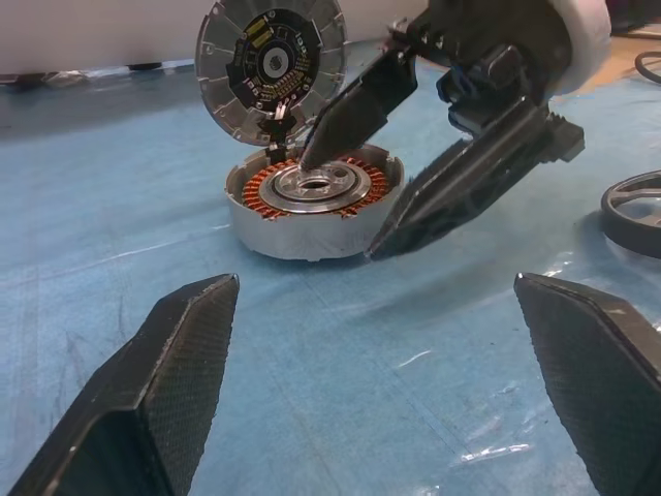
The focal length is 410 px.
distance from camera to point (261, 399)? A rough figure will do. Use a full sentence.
The camera depth at point (261, 399) is 6 in.
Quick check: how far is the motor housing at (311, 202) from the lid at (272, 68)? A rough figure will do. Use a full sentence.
The actual distance between the motor housing at (311, 202) and the lid at (272, 68) is close to 3 in.
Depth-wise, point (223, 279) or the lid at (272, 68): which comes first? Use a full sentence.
Between point (223, 279) and the lid at (272, 68), the one more in the foreground is point (223, 279).
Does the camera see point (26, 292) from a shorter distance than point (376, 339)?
no
